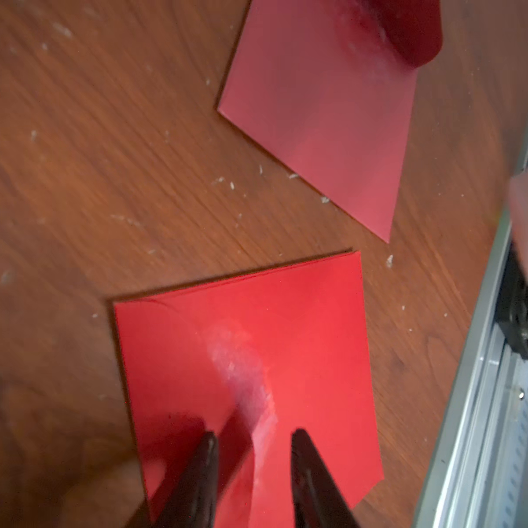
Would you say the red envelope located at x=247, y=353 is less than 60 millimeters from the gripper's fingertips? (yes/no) Yes.
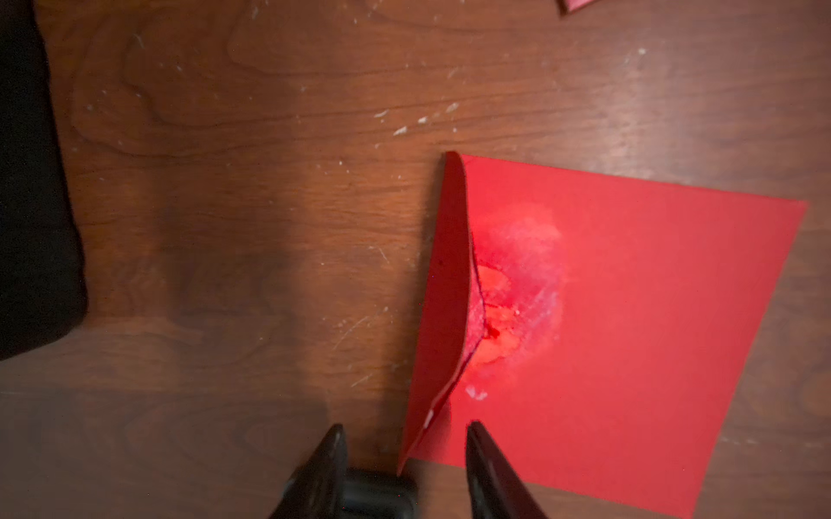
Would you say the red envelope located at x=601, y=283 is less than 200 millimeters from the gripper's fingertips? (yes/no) Yes.
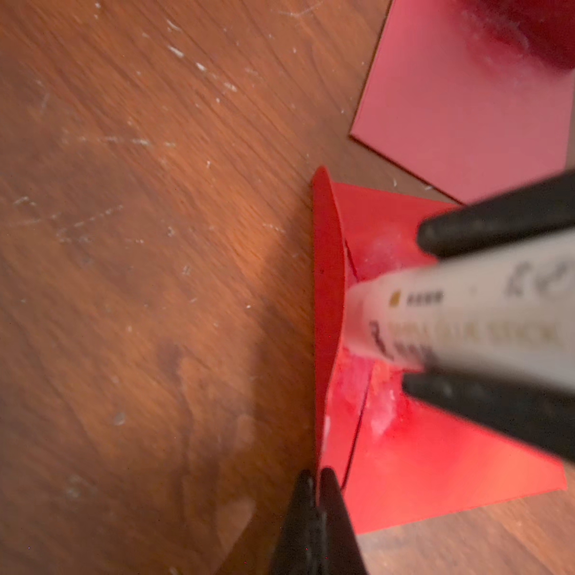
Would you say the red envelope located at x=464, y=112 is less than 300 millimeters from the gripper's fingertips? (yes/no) Yes.
